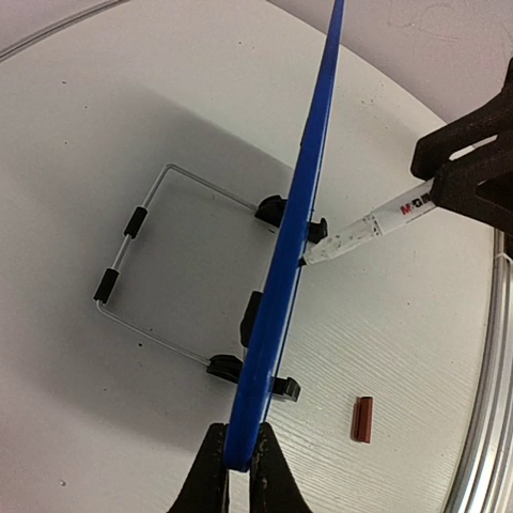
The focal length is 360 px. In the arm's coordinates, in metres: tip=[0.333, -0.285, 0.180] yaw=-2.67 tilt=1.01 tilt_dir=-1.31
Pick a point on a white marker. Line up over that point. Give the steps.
White marker: at (409, 205)
Where the gripper would land: (170, 437)
Offset right in the image ≈ 0.051 m
Offset up in the image ≈ 0.069 m
Image right, in the arm's axes = (cos(yaw), sin(yaw)) = (cos(-2.67), sin(-2.67)) = (-0.891, -0.454)
Image up, in the arm's axes = (-sin(yaw), cos(yaw)) = (0.454, -0.891)
Move = offset right · image right + offset up · image up = 0.051 · (-0.891, -0.454) + 0.069 · (0.454, -0.891) = (-0.014, -0.085) m
Target = tip + move = (0.333, -0.285) + (-0.014, -0.085) = (0.319, -0.370) m
Distance to move = √((-0.014)² + (-0.085)²) = 0.086 m
Lined up before the move (within 0.02 m)? 0.086 ≥ 0.02, so no
